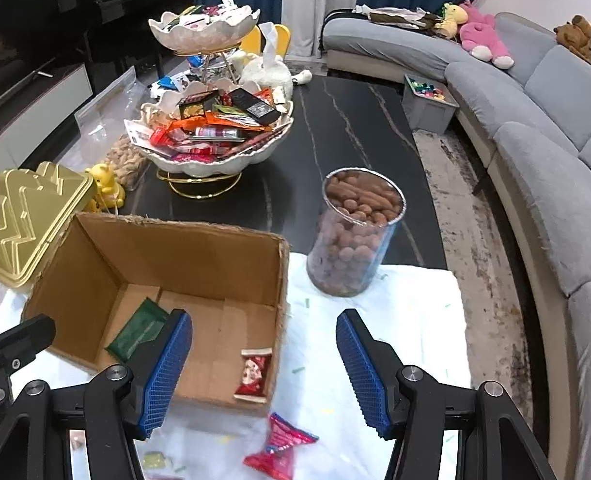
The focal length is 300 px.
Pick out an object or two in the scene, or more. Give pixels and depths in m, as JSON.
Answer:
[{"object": "red snack", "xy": [254, 377], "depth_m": 0.299}]

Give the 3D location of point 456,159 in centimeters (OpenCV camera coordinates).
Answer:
(84.2, -40.8, 135.2)

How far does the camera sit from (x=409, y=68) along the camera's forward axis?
1466 millimetres

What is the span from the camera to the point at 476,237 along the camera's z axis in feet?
3.404

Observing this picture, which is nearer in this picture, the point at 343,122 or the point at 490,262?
the point at 343,122

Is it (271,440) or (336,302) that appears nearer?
(271,440)

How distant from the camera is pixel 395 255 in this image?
0.456 m

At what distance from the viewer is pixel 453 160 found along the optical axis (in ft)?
4.415

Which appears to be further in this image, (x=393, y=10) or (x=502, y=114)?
(x=393, y=10)

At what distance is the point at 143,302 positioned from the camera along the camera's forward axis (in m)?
0.340

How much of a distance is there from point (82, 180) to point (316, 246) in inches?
13.82

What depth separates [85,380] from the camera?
0.926 feet

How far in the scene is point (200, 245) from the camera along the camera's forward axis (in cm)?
28.1

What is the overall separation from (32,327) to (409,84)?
70.51 inches

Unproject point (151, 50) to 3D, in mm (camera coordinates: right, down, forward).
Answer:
(-921, -1262, 1516)

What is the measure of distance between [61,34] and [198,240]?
1795mm

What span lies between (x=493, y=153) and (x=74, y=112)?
2.035 meters

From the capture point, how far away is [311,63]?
6.721 feet
